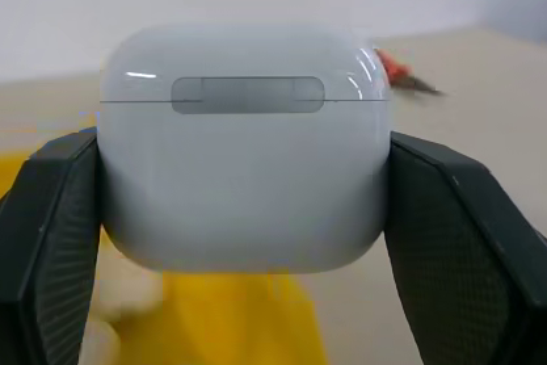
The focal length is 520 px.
**Quick check: width of the white case at pixel <243, 145>, in cm? A rough figure will do.**
roughly 5 centimeters

**Tell me how far into the scene the white case at pixel <243, 145> sits, measured from the camera. I need it in cm. A rough figure will do.**
roughly 9 centimeters

